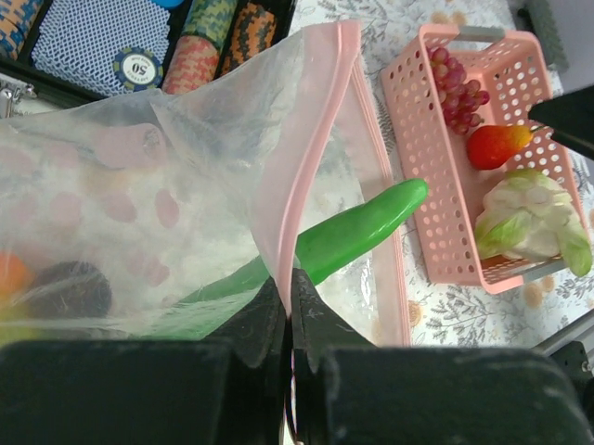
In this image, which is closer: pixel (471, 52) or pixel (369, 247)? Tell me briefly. That's pixel (369, 247).
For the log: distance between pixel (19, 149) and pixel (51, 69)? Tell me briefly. approx 69 mm
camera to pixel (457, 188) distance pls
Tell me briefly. About 409 mm from the camera.
